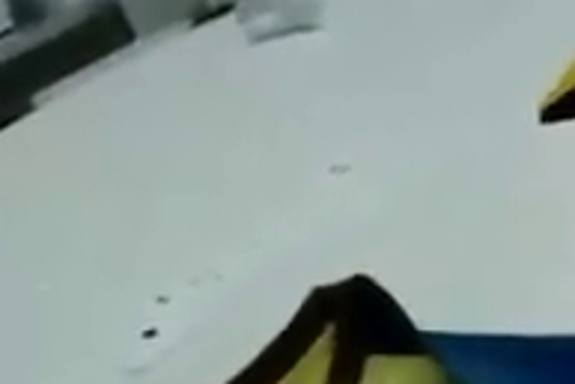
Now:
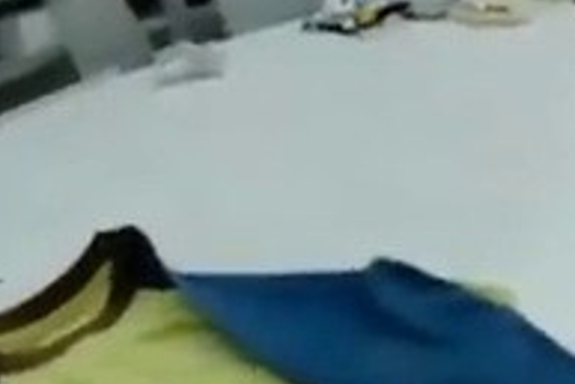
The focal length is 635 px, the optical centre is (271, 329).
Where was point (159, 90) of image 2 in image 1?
[251, 47]
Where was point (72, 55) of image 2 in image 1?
[123, 6]
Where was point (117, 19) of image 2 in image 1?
out of view
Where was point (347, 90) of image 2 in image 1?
[484, 47]
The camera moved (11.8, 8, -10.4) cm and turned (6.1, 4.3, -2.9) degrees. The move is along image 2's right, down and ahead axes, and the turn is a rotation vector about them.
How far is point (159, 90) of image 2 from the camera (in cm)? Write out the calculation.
In image 1: (251, 47)
Lens distortion: too large to triangulate
Depth by eye ≈ 101.6 cm
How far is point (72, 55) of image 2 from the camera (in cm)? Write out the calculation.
In image 1: (123, 6)
Lens distortion: too large to triangulate
Depth by eye ≈ 200.3 cm
